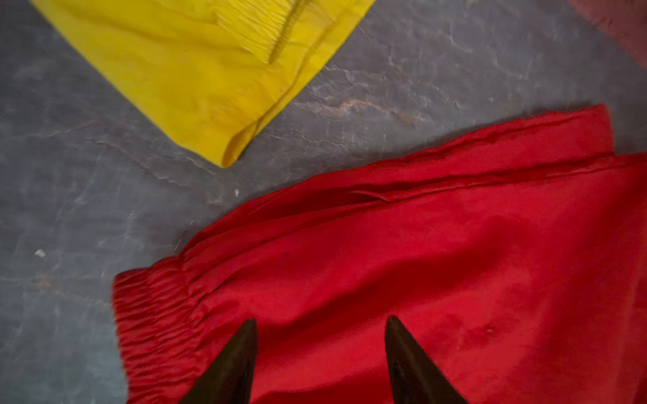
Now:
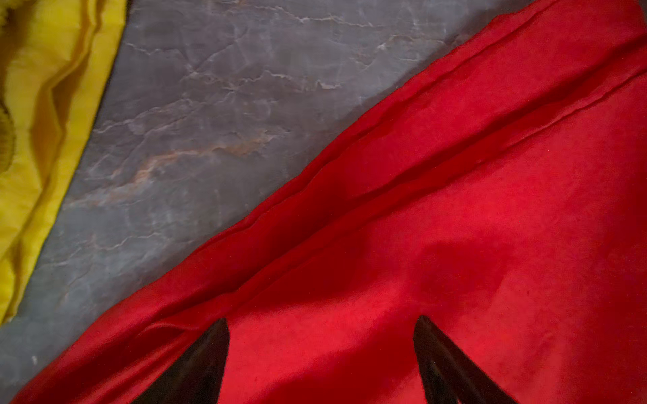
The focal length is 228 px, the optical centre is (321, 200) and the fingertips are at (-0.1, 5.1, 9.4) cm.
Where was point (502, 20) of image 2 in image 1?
[554, 113]
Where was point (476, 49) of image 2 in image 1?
[539, 122]
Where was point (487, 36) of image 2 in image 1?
[546, 118]
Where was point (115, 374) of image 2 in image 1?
[317, 211]
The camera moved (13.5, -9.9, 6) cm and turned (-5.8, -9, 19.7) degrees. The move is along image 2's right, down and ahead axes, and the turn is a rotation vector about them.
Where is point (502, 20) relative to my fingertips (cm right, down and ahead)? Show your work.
In image 1: (554, 113)
Lens distortion: small
Without the rotation = (554, 113) rotated by (5.8, 9, -19.7) degrees = (600, -38)
Parallax in x = 600 - 502 = 98 px
Pixels from centre = 600 - 321 = 279 px
Depth = (focal length × move right - pixels from centre × move ahead) / parallax = (228 × 13.5 - 279 × 6) / 98 = (3078 - 1674) / 98 = 1404 / 98 = 14.3 cm
Right of the camera ≈ 11.4 cm
Down from the camera ≈ -10.6 cm
Offset = (right, down, depth) - fingertips = (11.4, -10.6, 14.3) - (-0.1, 5.1, 9.4) = (11.5, -15.7, 4.9) cm
Between the fingers? no
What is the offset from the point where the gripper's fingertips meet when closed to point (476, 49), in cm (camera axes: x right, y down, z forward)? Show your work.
In image 1: (539, 122)
Lens distortion: small
Without the rotation = (539, 122) rotated by (5.8, 9, -19.7) degrees = (581, -17)
Parallax in x = 581 - 476 = 105 px
Pixels from centre = 581 - 321 = 260 px
Depth = (focal length × move right - pixels from centre × move ahead) / parallax = (228 × 13.5 - 260 × 6) / 105 = (3078 - 1560) / 105 = 1518 / 105 = 14.5 cm
Right of the camera ≈ 9.9 cm
Down from the camera ≈ -9.0 cm
Offset = (right, down, depth) - fingertips = (9.9, -9.0, 14.5) - (-0.1, 5.1, 9.4) = (10.0, -14.1, 5.1) cm
Between the fingers? no
